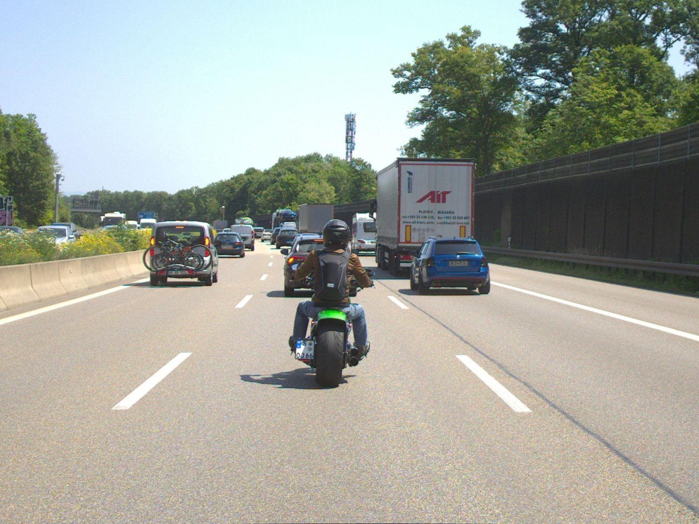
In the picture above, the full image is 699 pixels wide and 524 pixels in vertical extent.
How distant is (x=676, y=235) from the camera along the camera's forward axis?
162 ft

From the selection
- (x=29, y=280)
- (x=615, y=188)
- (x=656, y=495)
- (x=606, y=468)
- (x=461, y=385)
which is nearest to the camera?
(x=656, y=495)

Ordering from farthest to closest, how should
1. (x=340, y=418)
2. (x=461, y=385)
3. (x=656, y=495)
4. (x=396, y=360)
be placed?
1. (x=396, y=360)
2. (x=461, y=385)
3. (x=340, y=418)
4. (x=656, y=495)

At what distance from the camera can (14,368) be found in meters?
16.5

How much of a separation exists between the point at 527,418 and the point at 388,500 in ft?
13.2

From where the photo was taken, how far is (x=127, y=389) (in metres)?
14.5

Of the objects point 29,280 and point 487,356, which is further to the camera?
point 29,280

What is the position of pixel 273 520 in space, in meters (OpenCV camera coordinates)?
(-0.40, 1.36, 7.94)

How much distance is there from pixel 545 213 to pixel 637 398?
205 feet

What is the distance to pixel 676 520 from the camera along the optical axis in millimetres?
8066

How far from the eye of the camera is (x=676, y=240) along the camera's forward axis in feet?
162

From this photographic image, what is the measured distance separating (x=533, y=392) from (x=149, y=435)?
15.5 ft

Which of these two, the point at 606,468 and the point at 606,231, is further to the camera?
the point at 606,231

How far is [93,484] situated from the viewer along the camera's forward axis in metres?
9.03

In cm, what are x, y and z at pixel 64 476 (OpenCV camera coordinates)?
(-175, 131, 924)

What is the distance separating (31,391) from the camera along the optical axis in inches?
561

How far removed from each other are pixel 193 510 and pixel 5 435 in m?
3.41

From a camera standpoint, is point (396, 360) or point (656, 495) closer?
point (656, 495)

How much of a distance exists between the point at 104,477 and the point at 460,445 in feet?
9.13

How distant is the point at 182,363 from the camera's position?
17.4 m

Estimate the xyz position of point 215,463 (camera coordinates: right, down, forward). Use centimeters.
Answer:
(-87, 131, 978)

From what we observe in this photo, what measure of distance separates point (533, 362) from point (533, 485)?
8.77m

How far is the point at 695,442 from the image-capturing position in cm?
1100
